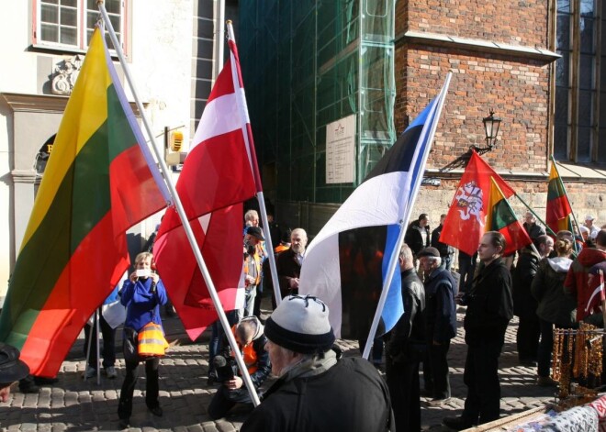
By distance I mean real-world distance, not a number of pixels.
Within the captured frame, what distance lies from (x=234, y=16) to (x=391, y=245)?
69.3ft

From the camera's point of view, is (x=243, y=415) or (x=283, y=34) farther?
(x=283, y=34)

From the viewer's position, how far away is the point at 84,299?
3.15m

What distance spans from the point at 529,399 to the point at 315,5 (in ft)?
36.6

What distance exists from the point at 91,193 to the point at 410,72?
9581 millimetres

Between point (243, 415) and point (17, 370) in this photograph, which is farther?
point (243, 415)

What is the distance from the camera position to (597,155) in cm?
1516

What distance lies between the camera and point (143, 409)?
17.2ft

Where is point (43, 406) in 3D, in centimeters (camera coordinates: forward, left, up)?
(530, 252, -185)

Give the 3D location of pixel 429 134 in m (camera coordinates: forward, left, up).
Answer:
(3.60, -0.83, 0.54)

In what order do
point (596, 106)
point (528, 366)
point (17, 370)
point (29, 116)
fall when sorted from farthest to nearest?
1. point (596, 106)
2. point (29, 116)
3. point (528, 366)
4. point (17, 370)

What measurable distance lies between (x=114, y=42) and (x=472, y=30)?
34.9 ft

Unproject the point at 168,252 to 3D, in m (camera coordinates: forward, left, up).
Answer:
(3.67, 0.90, -0.25)

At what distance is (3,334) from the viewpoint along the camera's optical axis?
304 centimetres

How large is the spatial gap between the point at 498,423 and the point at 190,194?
96.9 inches

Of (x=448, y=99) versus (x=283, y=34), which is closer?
(x=448, y=99)

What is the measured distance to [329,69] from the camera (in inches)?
536

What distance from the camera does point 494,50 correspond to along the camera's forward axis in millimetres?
12266

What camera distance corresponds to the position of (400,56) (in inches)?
468

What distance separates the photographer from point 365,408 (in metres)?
1.93

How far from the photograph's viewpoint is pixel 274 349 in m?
2.04

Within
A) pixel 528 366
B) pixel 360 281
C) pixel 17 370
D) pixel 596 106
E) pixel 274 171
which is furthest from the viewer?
pixel 274 171

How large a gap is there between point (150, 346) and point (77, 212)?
2.10 m
